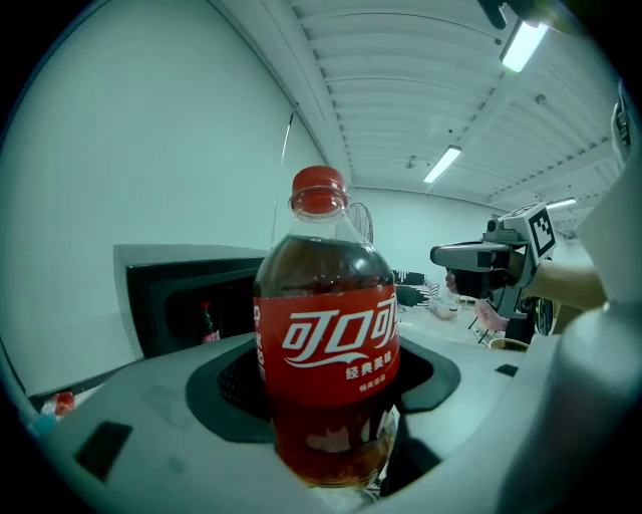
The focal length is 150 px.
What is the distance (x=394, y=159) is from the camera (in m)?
2.278

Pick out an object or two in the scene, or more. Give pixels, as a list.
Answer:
- cola bottle (325, 341)

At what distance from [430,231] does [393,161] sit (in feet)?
5.941

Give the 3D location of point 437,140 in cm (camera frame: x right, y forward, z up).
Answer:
(161.9, 150.0, 163.1)

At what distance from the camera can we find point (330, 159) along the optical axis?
7.215ft

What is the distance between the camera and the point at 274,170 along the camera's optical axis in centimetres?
113.3

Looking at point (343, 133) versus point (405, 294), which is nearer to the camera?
point (343, 133)

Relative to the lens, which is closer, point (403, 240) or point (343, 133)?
point (343, 133)

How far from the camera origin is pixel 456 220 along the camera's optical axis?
2.854 metres

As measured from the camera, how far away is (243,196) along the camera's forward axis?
88.5cm

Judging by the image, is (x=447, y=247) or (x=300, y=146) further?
(x=300, y=146)

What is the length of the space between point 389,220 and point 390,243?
1.755ft

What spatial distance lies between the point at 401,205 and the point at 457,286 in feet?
11.919

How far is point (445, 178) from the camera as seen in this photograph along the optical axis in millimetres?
2369

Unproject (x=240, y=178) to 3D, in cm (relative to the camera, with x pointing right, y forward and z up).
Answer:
(-51.5, 82.3, 49.0)

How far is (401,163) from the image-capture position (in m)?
2.347

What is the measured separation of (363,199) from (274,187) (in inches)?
107.33

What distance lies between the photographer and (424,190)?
114.25 inches
